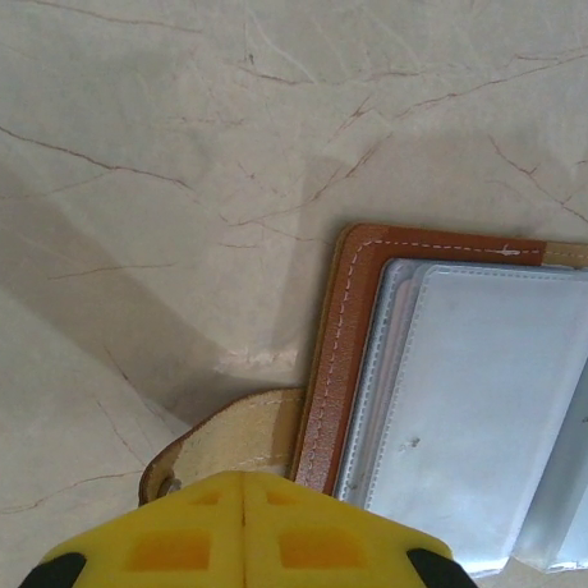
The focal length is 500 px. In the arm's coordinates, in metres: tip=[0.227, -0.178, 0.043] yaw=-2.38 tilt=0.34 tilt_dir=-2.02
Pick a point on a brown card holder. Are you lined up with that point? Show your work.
Brown card holder: at (251, 435)
Where the gripper would land: (205, 421)
Offset right in the image ≈ 0.011 m
Offset up in the image ≈ -0.006 m
Image right, in the arm's axes = (cos(yaw), sin(yaw)) = (cos(-2.38), sin(-2.38)) = (-0.724, -0.690)
Image up, in the arm's axes = (-sin(yaw), cos(yaw)) = (0.690, -0.724)
Move = offset right · image right + offset up · image up = 0.011 · (-0.724, -0.690) + (-0.006) · (0.690, -0.724) = (-0.012, -0.003) m
Target = tip + move = (0.227, -0.178) + (-0.012, -0.003) = (0.215, -0.181) m
Length of the move = √((-0.012)² + (-0.003)²) = 0.012 m
Lined up (within 0.02 m)? 0.012 < 0.02, so yes
